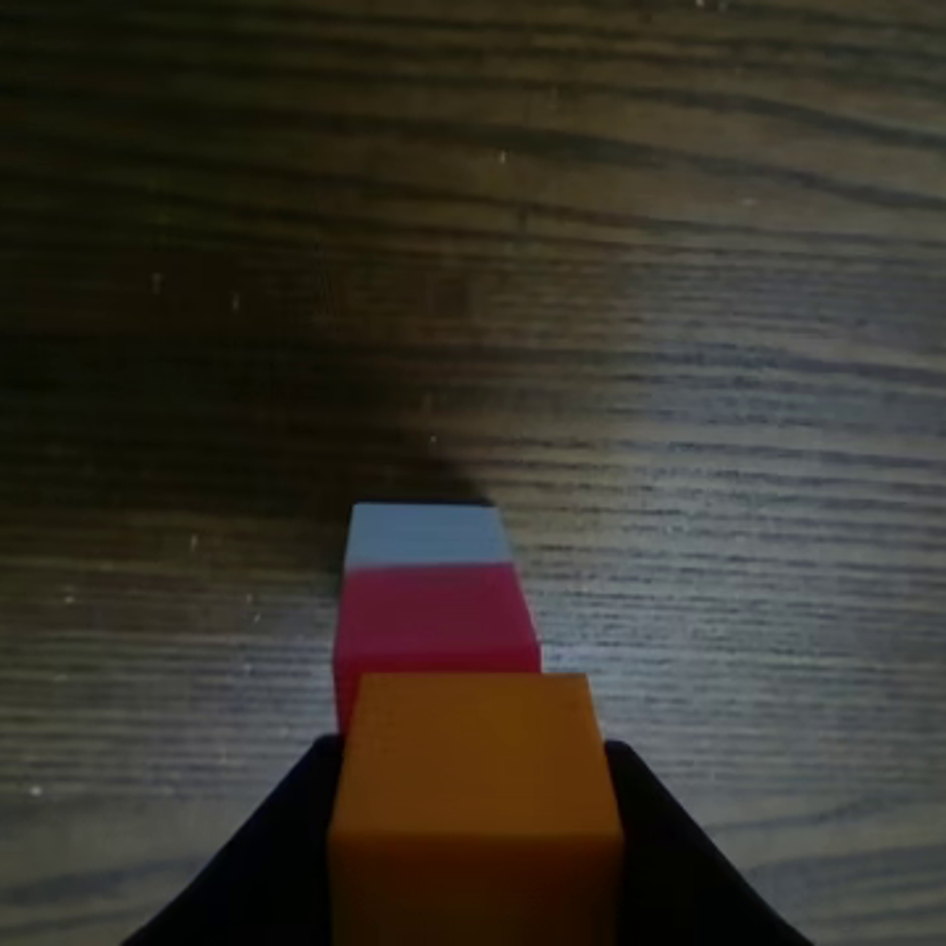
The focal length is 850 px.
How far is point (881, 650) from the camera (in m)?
0.168
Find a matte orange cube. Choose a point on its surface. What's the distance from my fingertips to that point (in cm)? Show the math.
Where the fingertips would meet: pixel (466, 789), depth: about 9.7 cm
Matte orange cube: pixel (476, 818), depth: about 7.7 cm
Forward = object depth - fingertip depth = 7.7 - 9.7 = -2.0 cm
Right of the fingertips: about 0.1 cm
Down from the fingertips: about -0.5 cm
Distance = sqrt(forward^2 + right^2 + down^2) = sqrt((-2.0)^2 + 0.1^2 + (-0.5)^2) = 2.1 cm
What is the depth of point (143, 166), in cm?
13.5
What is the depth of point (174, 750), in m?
0.162
